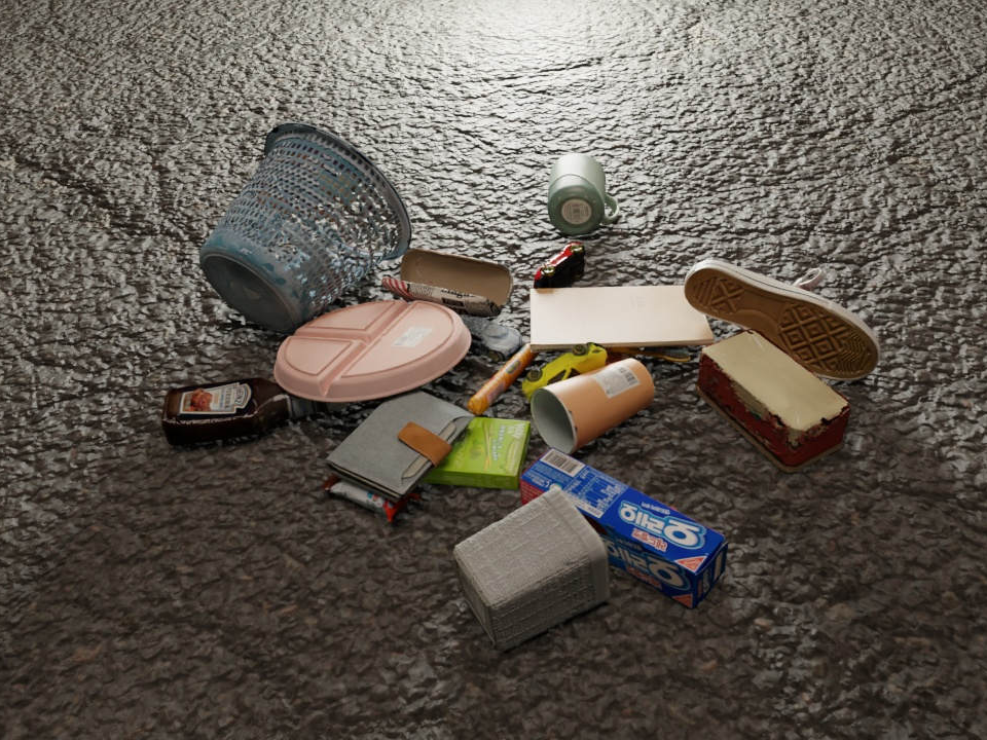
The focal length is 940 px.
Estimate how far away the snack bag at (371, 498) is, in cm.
96.7
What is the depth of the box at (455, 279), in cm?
120.0
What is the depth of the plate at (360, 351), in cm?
109.6
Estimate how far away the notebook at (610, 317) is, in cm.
113.7
